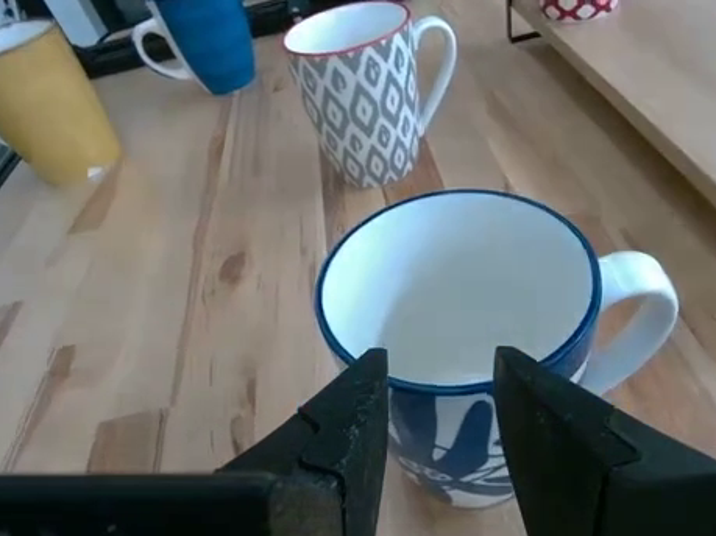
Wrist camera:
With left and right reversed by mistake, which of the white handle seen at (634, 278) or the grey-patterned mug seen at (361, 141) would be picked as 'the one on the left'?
the white handle
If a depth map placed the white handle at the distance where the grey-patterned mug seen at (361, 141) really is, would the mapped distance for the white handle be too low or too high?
too high
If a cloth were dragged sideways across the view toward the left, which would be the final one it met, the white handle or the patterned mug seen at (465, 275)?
the patterned mug
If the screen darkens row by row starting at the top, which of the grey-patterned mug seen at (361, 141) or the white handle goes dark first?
the grey-patterned mug
